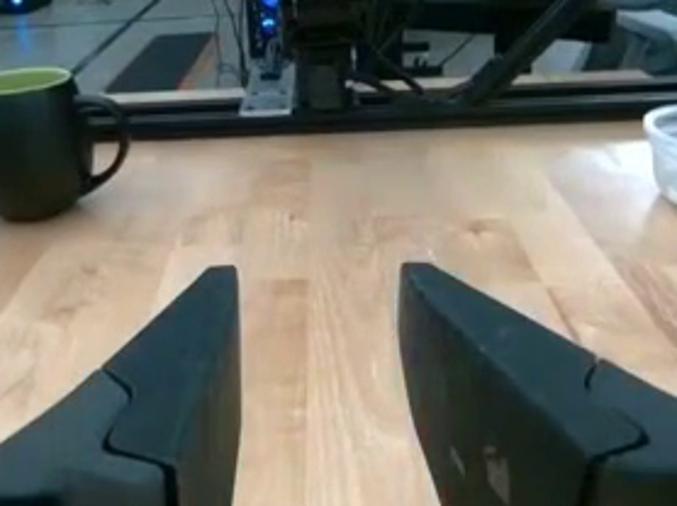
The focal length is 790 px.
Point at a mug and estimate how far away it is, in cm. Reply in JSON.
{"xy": [25, 135], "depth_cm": 57.8}
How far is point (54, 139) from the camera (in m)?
0.590
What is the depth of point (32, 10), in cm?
486.3
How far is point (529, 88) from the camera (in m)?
0.786
